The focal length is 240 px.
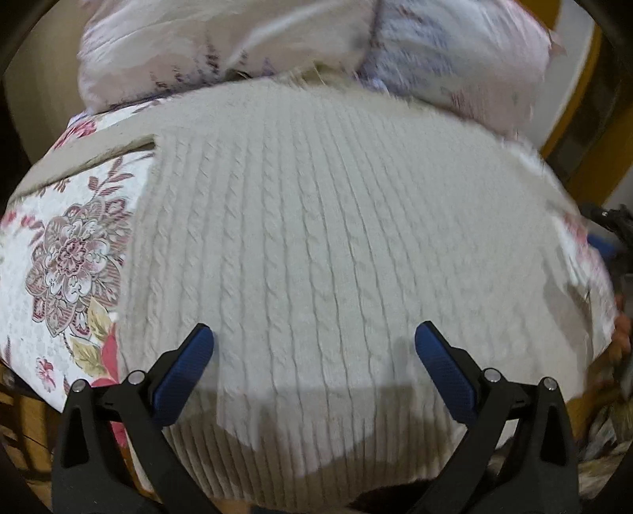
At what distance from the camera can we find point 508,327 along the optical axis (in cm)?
12.7

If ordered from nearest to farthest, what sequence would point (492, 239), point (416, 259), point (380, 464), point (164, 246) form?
point (380, 464)
point (164, 246)
point (416, 259)
point (492, 239)

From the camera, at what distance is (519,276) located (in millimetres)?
154

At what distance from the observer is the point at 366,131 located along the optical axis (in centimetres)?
23.2

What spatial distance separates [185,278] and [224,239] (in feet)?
0.109

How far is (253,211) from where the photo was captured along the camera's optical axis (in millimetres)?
151

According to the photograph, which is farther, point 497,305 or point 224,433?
point 497,305

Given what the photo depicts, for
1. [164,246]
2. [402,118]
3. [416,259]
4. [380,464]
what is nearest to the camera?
[380,464]

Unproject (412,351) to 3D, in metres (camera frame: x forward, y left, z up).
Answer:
(0.116, -0.052, -0.049)

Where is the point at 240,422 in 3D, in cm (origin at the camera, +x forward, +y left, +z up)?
(8.9, 3.4, -7.4)

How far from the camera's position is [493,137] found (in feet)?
1.080

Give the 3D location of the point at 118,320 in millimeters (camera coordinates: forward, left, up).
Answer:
(101, 111, -34)

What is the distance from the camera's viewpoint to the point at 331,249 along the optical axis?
0.143 meters

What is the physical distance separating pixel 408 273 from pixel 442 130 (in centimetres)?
26.9

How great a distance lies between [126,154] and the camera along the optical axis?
17.6cm

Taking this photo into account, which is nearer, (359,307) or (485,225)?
(359,307)

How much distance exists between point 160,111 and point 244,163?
0.197 meters

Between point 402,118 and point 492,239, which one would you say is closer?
point 492,239

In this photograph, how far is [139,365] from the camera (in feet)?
0.303

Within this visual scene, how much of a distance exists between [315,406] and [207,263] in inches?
3.71

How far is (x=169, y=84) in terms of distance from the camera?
24.0 cm

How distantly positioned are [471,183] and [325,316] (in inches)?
8.61

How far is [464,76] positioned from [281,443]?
0.486m
